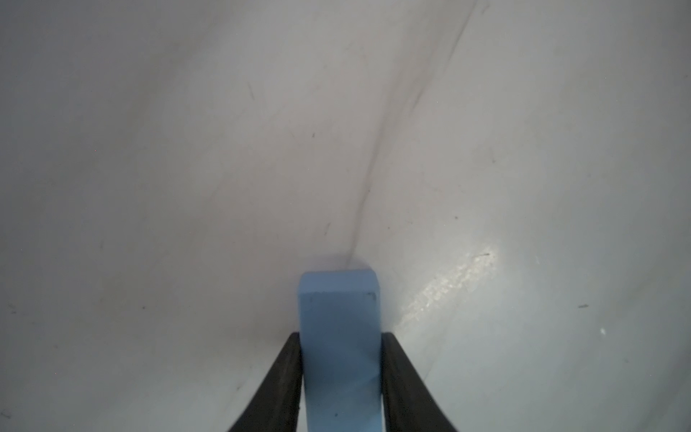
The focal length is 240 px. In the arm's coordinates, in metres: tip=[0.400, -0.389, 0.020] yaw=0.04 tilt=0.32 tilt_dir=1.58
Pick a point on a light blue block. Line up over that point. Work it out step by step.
Light blue block: pixel (339, 296)
Going straight down, the gripper lands at: (342, 347)
Gap right in the image ≈ -0.001 m
Gap up in the image ≈ 0.026 m
Image right, in the arm's axes = (cos(yaw), sin(yaw)) = (cos(0.04), sin(0.04)) = (0.999, 0.040)
Image up, in the arm's axes = (-sin(yaw), cos(yaw)) = (-0.040, 0.999)
Move = gap right × image right + gap up × image up = -0.001 × (0.999, 0.040) + 0.026 × (-0.040, 0.999) = (-0.002, 0.026) m
Goal = tip + move = (0.400, -0.389) + (-0.002, 0.026) = (0.398, -0.363) m
Distance to move = √((-0.002)² + 0.026²) = 0.026 m
Lined up to begin with (within 0.02 m)? 0.026 ≥ 0.02, so no
